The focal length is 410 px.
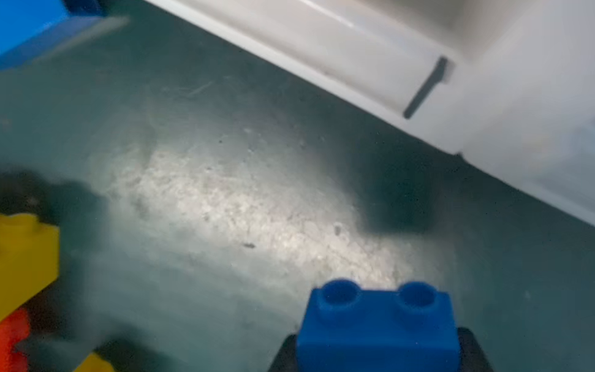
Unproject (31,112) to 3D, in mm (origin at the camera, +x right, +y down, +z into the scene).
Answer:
(-87, -25, 153)

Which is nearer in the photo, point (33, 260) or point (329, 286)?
point (329, 286)

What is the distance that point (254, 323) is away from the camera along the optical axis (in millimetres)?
163

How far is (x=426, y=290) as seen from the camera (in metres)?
0.09

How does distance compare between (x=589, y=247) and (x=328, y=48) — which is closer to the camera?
(x=328, y=48)

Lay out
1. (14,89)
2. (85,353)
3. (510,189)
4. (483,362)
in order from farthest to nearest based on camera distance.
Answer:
(85,353) → (14,89) → (510,189) → (483,362)

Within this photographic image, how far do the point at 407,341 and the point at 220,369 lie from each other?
108 mm

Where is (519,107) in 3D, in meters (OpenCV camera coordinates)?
(0.041, -0.013, 0.069)

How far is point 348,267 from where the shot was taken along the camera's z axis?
0.486ft

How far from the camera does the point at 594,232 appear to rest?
12.6 centimetres

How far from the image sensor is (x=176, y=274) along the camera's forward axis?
0.533ft

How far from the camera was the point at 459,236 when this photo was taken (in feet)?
0.45

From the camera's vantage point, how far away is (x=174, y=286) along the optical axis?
0.16m

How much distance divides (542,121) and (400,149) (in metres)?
0.06

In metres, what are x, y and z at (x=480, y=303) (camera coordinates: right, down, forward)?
(0.065, 0.038, 0.142)

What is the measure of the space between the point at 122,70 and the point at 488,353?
0.15 metres

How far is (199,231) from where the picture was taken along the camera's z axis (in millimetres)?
155

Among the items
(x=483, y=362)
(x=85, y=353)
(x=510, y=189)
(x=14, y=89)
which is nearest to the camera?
(x=483, y=362)

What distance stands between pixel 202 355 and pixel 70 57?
108 millimetres

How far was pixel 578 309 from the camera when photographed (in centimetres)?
13.6

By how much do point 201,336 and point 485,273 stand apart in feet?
0.34

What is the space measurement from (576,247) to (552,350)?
0.123 feet

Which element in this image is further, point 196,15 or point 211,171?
point 211,171
